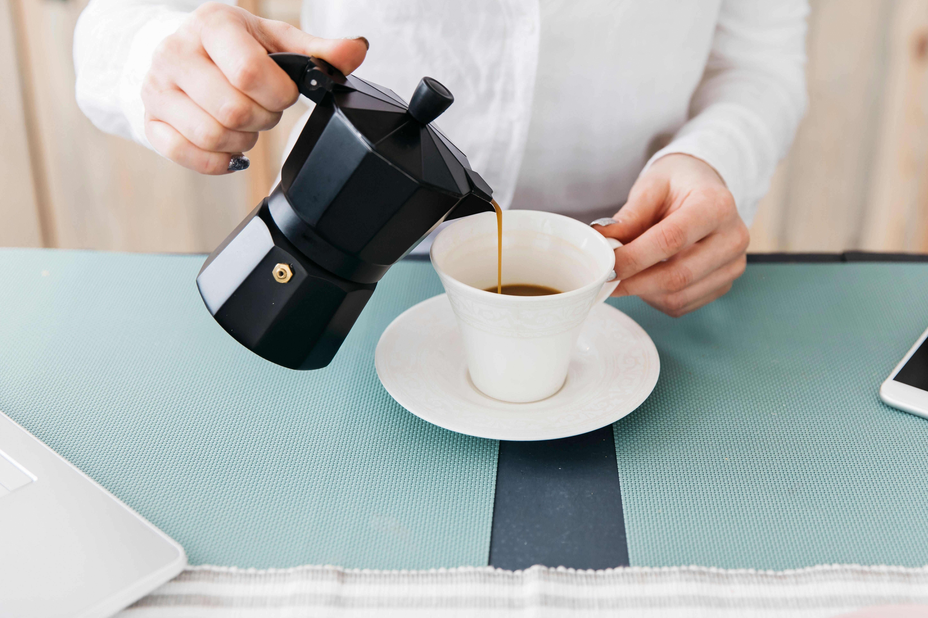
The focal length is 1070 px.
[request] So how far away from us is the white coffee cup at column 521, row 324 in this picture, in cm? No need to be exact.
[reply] ~52 cm
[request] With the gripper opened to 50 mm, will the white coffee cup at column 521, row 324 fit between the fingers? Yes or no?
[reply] No
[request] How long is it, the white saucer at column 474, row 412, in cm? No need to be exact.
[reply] ~15 cm
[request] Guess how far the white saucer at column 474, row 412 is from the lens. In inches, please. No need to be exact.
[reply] ~21 in
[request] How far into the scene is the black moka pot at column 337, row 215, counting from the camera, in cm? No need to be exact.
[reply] ~48 cm
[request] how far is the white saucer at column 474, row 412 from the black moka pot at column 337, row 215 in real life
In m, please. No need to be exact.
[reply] ~0.12 m
